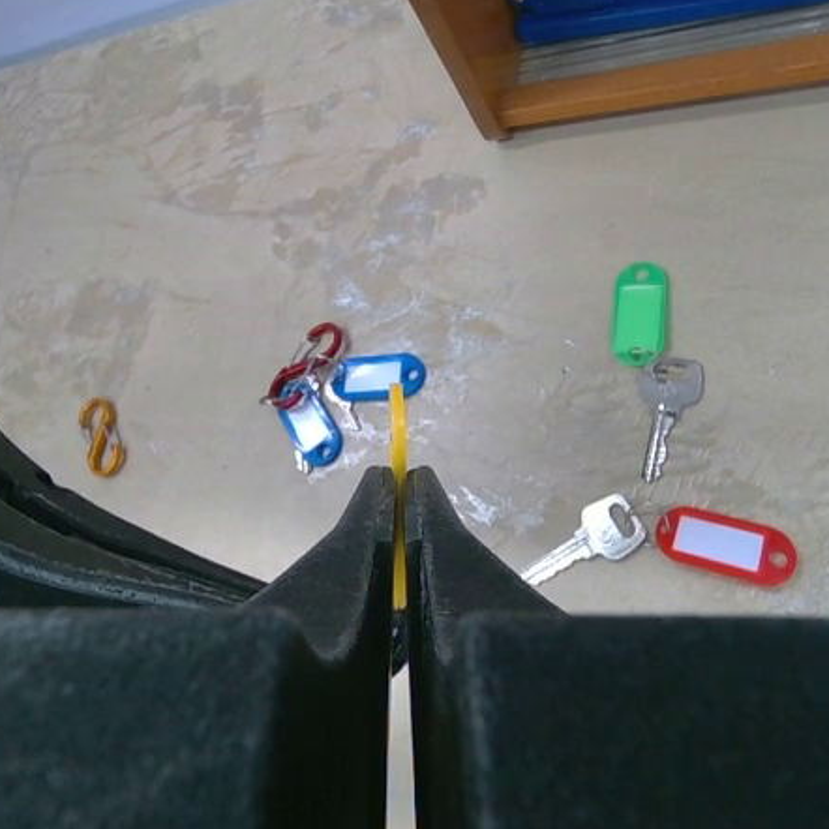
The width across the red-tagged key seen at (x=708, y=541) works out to 0.8 inches.
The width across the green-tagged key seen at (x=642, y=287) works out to 0.8 inches.
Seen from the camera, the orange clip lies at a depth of 16.7 inches.
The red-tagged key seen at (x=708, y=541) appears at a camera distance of 10.7 inches.
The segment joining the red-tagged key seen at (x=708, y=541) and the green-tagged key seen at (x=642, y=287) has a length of 4.4 inches.
